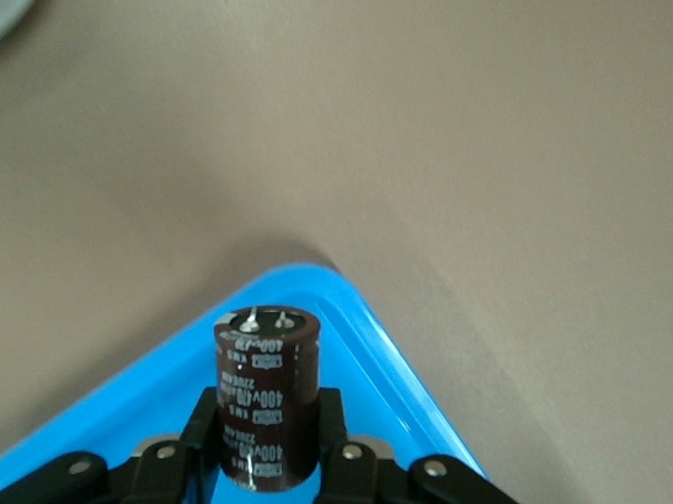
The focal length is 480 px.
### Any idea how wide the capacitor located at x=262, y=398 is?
About 2.7 centimeters.

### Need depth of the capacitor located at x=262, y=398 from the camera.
About 12.4 centimeters.

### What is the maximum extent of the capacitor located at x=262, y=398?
About 5.1 centimeters.

